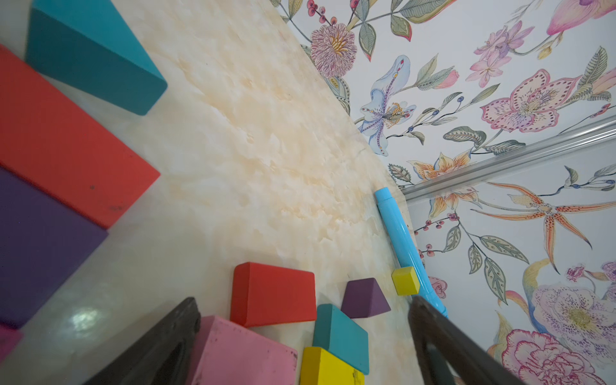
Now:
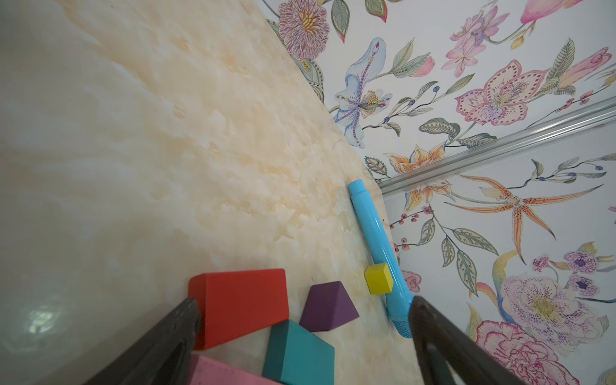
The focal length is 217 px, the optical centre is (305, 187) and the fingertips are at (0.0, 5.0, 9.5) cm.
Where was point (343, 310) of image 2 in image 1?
[378, 302]
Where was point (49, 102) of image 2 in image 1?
[183, 140]
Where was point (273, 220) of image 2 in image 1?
[316, 224]
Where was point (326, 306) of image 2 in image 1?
[363, 298]
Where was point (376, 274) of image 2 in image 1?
[402, 277]
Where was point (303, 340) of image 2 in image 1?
[344, 323]
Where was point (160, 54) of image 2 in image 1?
[235, 94]
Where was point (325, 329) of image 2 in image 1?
[363, 316]
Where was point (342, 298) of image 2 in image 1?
[376, 292]
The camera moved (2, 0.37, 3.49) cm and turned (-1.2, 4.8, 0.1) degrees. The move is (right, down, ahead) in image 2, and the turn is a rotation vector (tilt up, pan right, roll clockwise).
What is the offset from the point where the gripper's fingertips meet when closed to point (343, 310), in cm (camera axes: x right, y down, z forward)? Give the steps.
In image 1: (378, 302)
Lens distortion: small
Without the rotation = (378, 302) rotated by (1.2, -4.8, -0.1) degrees = (358, 293)
Shift in y = 293 - 310 = -17 px
Pixels from centre = 293 - 187 = 106 px
Depth = (focal length * move down - pixels from centre * move ahead) / shift = (217 * 0.37 - 106 * 3.49) / (-17) = (80.29 - 369.94) / (-17) = -289.65 / (-17) = 17.0 cm
Right of the camera ~ 3.0 cm
Down from the camera ~ 9.0 cm
Offset = (right, down, depth) - fingertips = (3.0, 9.0, 17.0) - (0.0, 5.0, 9.5) = (3.0, 4.0, 7.5) cm
Between the fingers? no
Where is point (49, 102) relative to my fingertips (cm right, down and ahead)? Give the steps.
In image 1: (183, 140)
Lens distortion: small
Without the rotation = (183, 140) rotated by (1.2, -4.8, -0.1) degrees = (157, 133)
Shift in x = 157 - 49 = 108 px
Pixels from centre = 157 - 305 = -148 px
Depth = (focal length * move right - pixels from centre * move ahead) / shift = (217 * 2 - (-148) * 3.49) / 108 = (434 - (-516.52)) / 108 = 950.52 / 108 = 8.8 cm
Right of the camera ~ -10.4 cm
Down from the camera ~ -3.3 cm
Offset = (right, down, depth) - fingertips = (-10.4, -3.3, 8.8) - (0.0, 5.0, 9.5) = (-10.4, -8.3, -0.7) cm
Between the fingers? no
